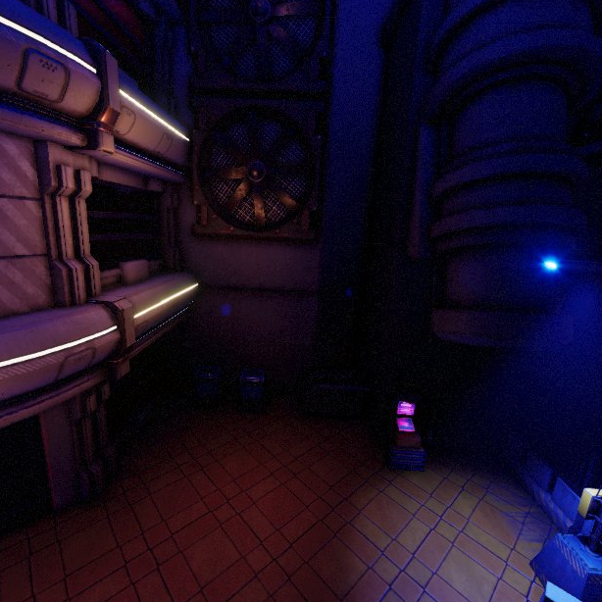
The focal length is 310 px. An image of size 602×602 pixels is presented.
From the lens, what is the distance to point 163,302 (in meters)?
8.74

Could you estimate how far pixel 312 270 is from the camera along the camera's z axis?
1128 cm

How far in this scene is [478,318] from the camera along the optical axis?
20.6 feet

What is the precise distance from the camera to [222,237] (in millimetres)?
10386

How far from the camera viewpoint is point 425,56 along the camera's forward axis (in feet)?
26.4

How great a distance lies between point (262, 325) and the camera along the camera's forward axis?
465 inches

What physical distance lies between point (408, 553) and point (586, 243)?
9.02 metres

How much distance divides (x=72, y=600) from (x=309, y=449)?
583 centimetres

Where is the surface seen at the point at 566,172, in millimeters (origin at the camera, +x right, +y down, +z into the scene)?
(4893, -2386, 5878)

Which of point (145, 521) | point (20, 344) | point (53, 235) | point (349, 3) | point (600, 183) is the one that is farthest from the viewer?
point (349, 3)

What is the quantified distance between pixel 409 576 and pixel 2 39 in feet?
35.5

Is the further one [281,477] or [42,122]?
[281,477]

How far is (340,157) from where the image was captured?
35.8 feet

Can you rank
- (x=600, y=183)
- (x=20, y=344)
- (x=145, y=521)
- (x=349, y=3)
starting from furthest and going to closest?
1. (x=349, y=3)
2. (x=600, y=183)
3. (x=145, y=521)
4. (x=20, y=344)

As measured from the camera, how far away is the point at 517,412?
9088mm

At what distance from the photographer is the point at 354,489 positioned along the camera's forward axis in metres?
8.01

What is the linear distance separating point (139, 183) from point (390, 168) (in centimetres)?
767

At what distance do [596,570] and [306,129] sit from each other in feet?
37.8

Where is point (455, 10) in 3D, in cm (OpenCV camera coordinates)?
(327, -618, 671)

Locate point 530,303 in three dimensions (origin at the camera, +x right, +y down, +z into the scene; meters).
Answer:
(4.43, 0.05, 6.14)

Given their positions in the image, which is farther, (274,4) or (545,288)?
(274,4)

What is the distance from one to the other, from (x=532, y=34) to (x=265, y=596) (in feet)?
36.8

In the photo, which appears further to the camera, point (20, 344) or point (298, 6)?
point (298, 6)
